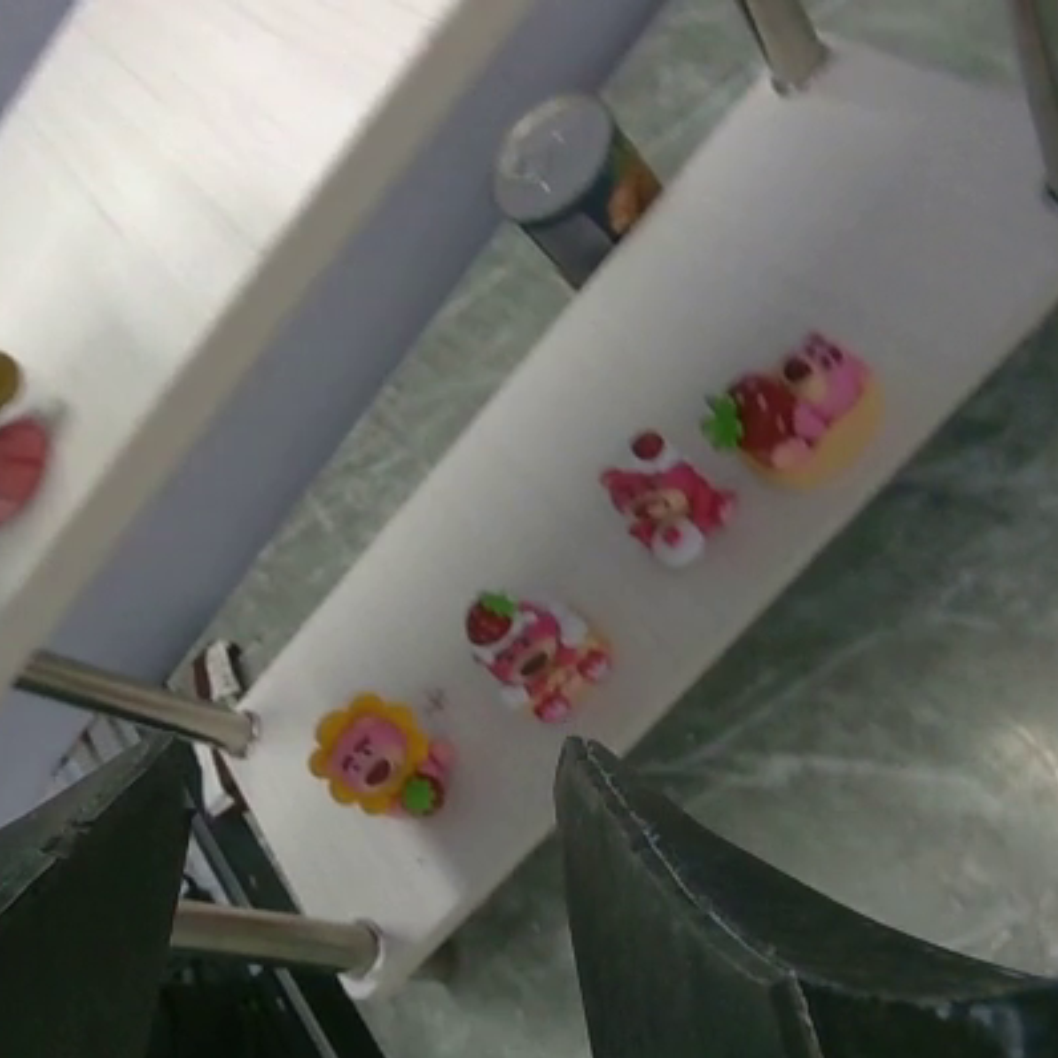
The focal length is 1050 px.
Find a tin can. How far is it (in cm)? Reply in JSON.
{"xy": [572, 179], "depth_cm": 52.9}
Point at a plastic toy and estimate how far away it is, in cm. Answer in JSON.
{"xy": [671, 506], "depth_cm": 44.2}
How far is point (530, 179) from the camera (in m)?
0.549
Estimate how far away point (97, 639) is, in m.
0.779
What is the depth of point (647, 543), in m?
0.467
